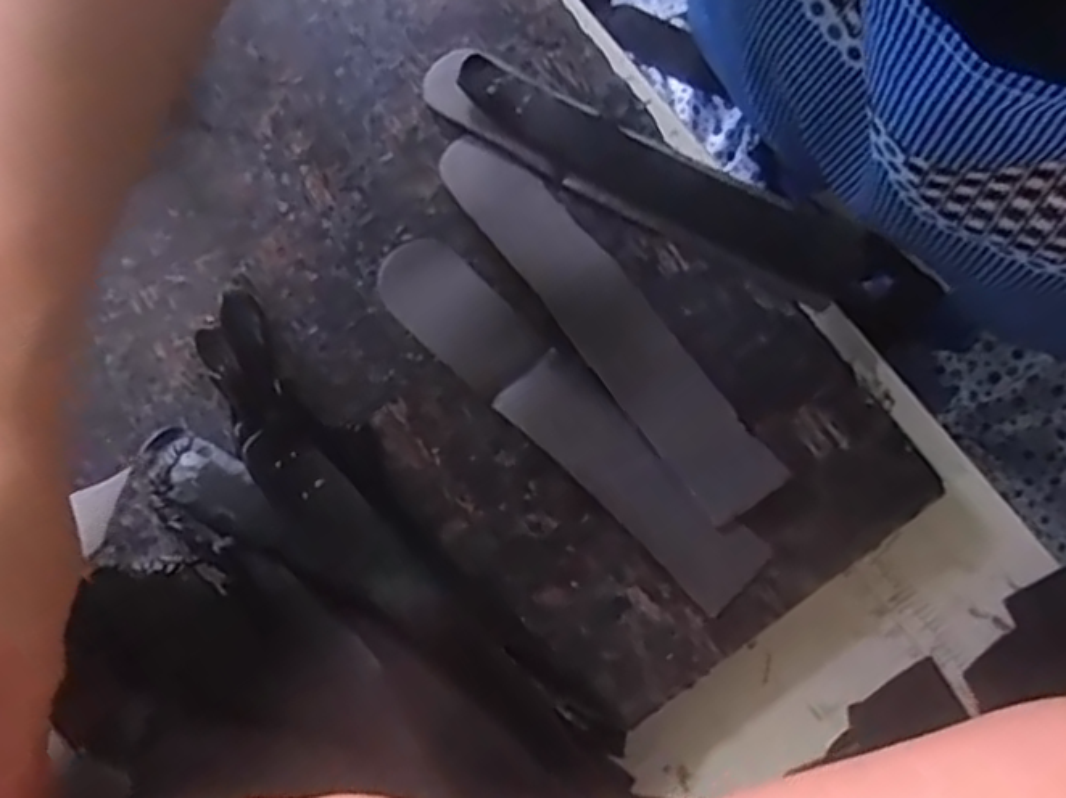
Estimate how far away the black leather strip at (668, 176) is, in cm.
37.8
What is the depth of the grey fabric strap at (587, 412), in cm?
36.4
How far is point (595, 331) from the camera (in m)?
0.365
